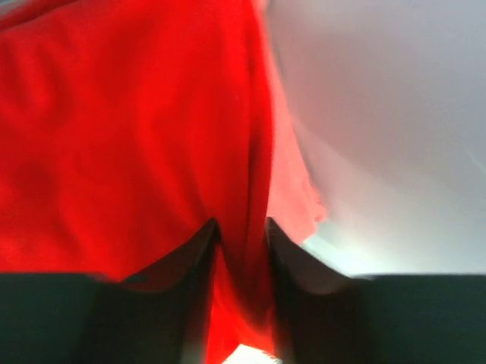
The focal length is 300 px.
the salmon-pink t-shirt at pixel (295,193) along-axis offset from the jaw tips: 6 centimeters
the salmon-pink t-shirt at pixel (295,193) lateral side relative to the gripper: right
